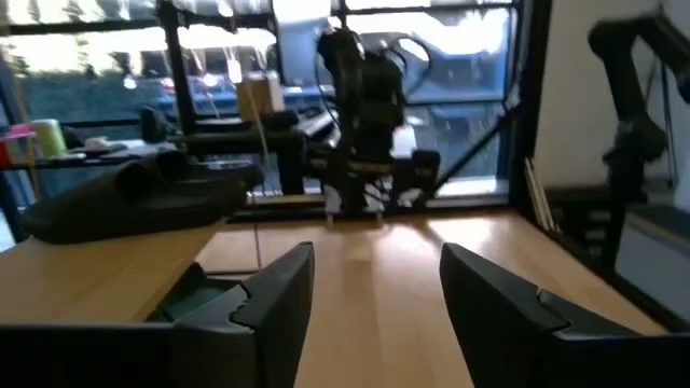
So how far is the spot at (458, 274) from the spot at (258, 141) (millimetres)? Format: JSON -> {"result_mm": 1010}
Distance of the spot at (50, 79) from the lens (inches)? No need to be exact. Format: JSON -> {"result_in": 110}
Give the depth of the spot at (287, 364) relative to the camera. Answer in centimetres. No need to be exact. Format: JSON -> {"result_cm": 7}
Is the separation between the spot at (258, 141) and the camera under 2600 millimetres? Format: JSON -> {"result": true}
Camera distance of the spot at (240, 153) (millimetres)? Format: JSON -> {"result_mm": 1069}
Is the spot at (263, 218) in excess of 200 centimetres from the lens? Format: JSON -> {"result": false}
